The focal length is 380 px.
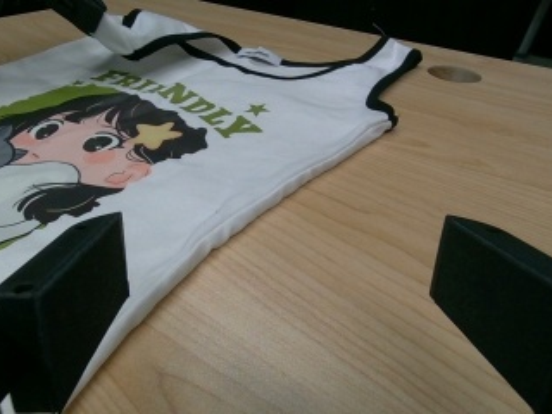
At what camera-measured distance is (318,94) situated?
316 millimetres

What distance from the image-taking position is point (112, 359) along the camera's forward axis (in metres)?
0.128

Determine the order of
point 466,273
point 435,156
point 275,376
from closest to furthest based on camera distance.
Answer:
point 466,273
point 275,376
point 435,156

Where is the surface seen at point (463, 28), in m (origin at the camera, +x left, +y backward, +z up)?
(-0.868, -1.816, 0.834)

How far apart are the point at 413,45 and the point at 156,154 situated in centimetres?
37.3

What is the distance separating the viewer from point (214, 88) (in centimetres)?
31.4

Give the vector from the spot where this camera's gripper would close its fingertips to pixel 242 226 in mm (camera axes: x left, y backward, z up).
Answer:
(16, -72, -3)

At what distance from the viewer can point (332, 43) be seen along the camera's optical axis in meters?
0.452

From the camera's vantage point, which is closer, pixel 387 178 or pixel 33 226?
pixel 33 226

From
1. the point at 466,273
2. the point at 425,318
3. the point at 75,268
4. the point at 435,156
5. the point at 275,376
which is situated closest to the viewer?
the point at 75,268

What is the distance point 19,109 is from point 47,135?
0.056 meters

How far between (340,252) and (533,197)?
5.00 inches

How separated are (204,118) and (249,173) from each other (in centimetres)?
8.1

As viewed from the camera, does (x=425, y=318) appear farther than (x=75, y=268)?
Yes

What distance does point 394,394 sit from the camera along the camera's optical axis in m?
0.128

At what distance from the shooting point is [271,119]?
0.905ft

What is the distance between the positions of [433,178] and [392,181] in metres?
0.027

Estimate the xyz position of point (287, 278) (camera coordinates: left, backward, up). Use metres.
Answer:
(-0.005, -0.164, -0.031)

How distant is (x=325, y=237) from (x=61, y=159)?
0.165 metres

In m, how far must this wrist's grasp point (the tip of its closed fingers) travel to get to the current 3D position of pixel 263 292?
0.054

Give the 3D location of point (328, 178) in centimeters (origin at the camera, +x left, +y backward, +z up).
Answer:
(-3.1, -22.7, 1.7)

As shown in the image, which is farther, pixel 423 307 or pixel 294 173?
pixel 294 173

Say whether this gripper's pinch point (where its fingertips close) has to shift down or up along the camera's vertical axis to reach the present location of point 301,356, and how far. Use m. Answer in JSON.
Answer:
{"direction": "down", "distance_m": 0.047}

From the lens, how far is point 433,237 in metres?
0.192

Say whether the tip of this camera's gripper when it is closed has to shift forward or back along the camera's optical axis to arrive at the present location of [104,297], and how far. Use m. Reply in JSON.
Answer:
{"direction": "back", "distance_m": 0.035}

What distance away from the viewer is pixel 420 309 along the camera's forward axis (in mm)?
156

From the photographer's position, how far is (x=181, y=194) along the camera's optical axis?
200mm
